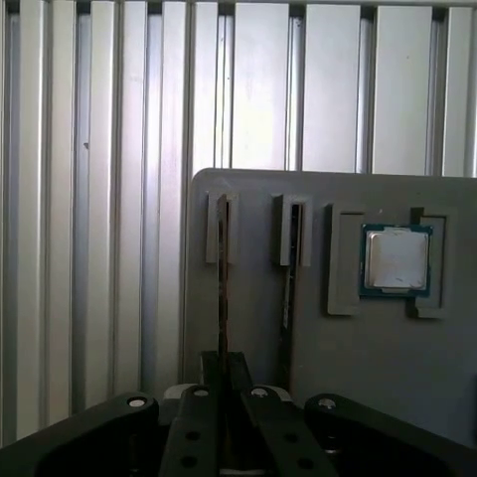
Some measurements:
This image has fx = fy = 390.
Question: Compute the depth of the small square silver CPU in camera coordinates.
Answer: The depth is 20.0 cm.

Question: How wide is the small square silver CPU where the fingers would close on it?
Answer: Probably around 3.3 cm.

